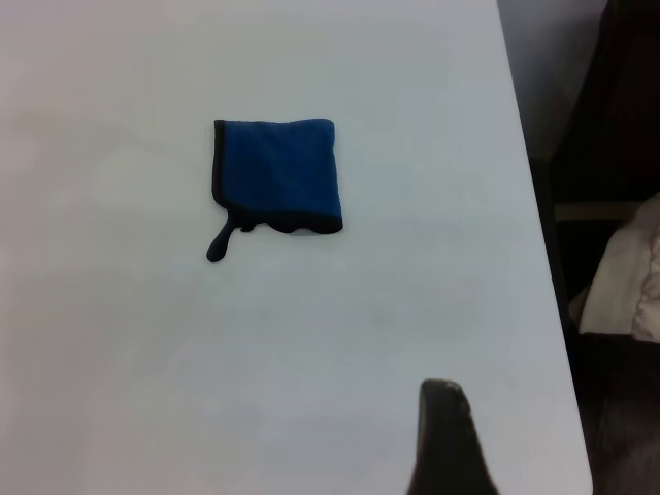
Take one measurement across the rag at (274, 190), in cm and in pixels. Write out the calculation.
Real size ≈ 11.1 cm
Opposite edges: (213, 191), (338, 189)
Size in the image = √((338 - 213)² + (191 - 189)²) = 125 px
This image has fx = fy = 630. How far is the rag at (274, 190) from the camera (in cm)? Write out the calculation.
Distance from the camera = focal length × real size / size in the image = 630 × 11.1 / 125 = 55.9 cm
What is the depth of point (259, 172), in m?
0.56
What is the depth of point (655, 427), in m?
0.75
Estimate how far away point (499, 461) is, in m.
0.46
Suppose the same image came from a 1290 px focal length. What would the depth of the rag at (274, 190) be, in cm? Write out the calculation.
Distance from the camera = focal length × real size / size in the image = 1290 × 11.1 / 125 = 114.6 cm
